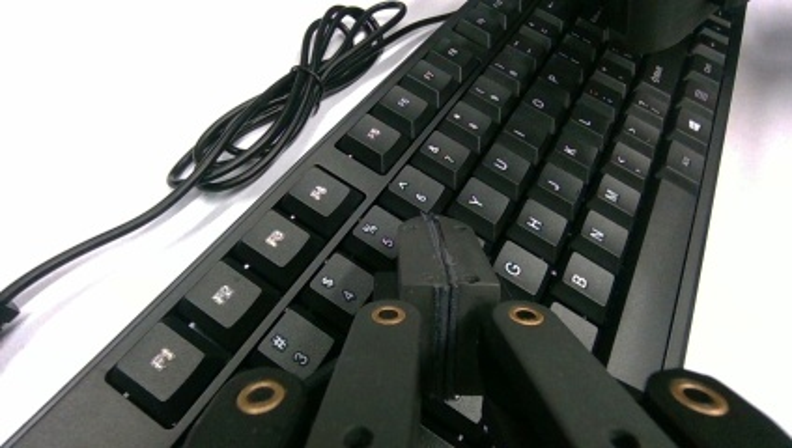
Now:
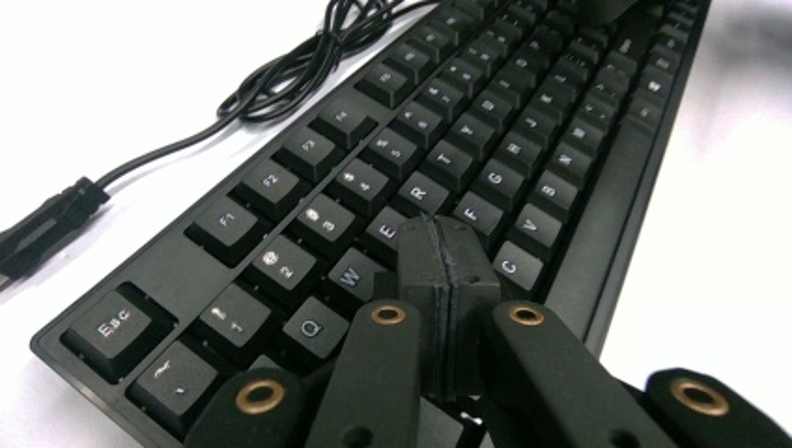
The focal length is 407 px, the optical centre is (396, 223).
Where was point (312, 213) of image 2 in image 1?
[279, 339]
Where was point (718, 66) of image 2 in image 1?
[756, 88]
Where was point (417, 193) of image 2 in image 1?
hidden
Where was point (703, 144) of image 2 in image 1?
[747, 190]
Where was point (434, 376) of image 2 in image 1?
on the gripper
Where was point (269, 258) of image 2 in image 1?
hidden
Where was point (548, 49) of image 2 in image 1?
[567, 83]
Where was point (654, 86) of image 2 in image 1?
[694, 126]
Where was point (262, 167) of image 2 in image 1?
[214, 273]
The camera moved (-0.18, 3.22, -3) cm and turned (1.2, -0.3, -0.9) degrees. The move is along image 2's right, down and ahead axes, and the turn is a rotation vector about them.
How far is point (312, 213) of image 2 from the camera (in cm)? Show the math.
In image 1: (279, 339)
Lens distortion: small
Corrected for the turn = (279, 339) rotated by (-1.2, 0.3, 0.9) degrees = (279, 346)
Disparity in y = 346 - 213 = 133 px
Pixels from centre = 346 - 223 = 123 px
Depth = (focal length * move down - pixels from centre * move ahead) / disparity = (407 * 3.22 - 123 * (-3)) / 133 = (1310.54 - (-369)) / 133 = 1679.54 / 133 = 12.6 cm
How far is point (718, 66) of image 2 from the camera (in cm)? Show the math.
In image 1: (756, 88)
Lens distortion: small
Corrected for the turn = (756, 88) rotated by (-1.2, 0.3, 0.9) degrees = (759, 102)
Disparity in x = 759 - 718 = 41 px
Pixels from centre = 759 - 396 = 363 px
Depth = (focal length * move right - pixels from centre * move ahead) / disparity = (407 * (-0.18) - 363 * (-3)) / 41 = (-73.26 - (-1089)) / 41 = 1015.74 / 41 = 24.8 cm
